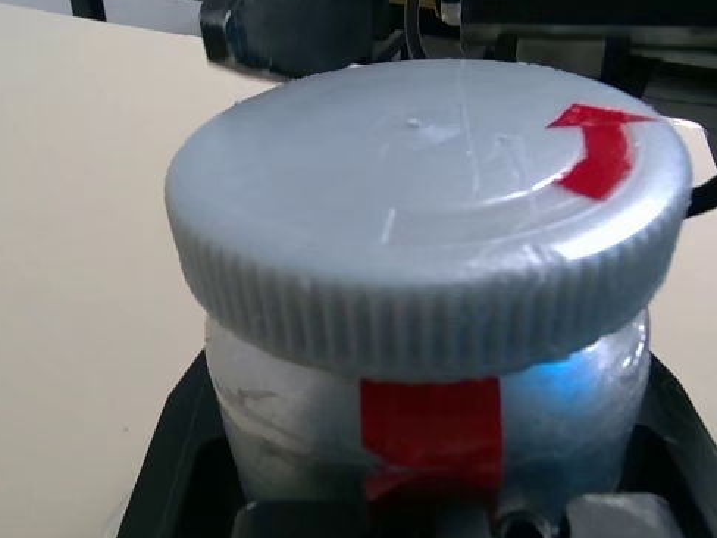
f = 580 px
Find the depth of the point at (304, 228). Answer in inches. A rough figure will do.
2in.
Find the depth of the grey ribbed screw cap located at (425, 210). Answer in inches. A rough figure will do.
2in.
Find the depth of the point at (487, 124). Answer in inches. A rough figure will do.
3in.
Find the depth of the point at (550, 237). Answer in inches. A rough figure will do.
2in.
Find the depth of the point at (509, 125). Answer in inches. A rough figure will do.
3in.
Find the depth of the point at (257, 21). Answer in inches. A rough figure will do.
4in.
